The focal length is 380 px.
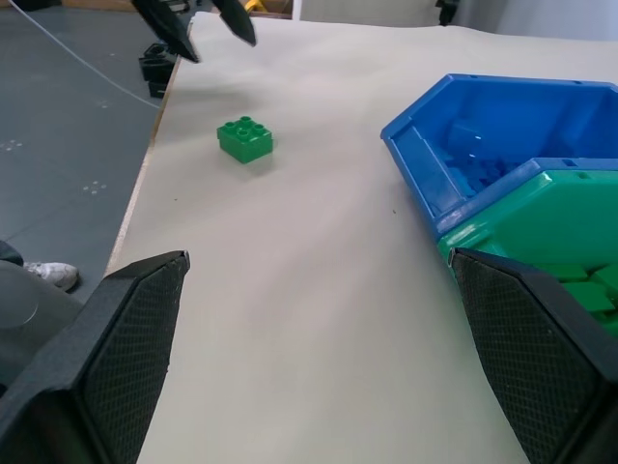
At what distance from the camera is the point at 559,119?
0.299 metres

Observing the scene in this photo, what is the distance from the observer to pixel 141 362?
69mm

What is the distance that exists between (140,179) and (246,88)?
18.1 centimetres

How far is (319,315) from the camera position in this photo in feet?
0.675

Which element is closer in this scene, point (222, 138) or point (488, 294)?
point (488, 294)

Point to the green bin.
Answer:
(549, 233)

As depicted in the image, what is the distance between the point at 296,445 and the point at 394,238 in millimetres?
139

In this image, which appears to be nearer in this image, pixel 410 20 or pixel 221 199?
pixel 221 199

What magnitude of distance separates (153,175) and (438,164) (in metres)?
0.201

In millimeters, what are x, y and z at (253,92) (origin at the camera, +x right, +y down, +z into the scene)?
(-53, -144, 397)

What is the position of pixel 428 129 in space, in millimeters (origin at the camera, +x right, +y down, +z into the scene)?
(93, -77, 286)

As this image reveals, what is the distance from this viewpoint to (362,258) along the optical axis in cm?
23.6

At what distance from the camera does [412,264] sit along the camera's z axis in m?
0.234

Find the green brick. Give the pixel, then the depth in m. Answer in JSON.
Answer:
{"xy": [245, 138], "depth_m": 0.292}

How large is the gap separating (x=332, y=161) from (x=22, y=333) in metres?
0.297

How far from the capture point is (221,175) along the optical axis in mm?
291

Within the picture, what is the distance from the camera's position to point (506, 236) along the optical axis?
200mm

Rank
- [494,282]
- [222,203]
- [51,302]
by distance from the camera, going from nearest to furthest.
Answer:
[494,282] < [222,203] < [51,302]

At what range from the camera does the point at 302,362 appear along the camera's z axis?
18.7 cm

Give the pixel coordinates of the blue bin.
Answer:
(503,144)
